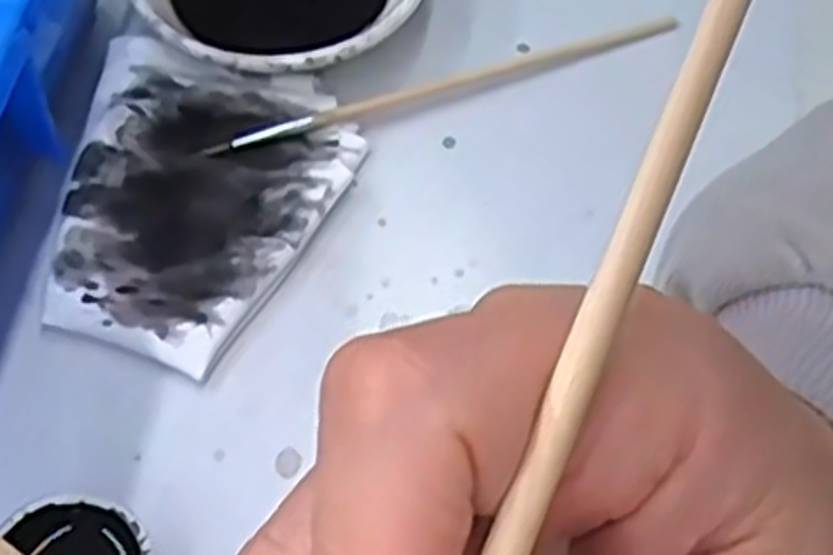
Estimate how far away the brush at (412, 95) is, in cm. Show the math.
Edges: (208, 154), (678, 23)
True size across the line of sight ≈ 15.3 cm
Size in pixels = √((678 - 208)² + (154 - 23)²) = 488 px
Focal length ≈ 1060 px
Distance = focal length · true size / size in pixels = 1060 · 15.3 / 488 = 33.2 cm
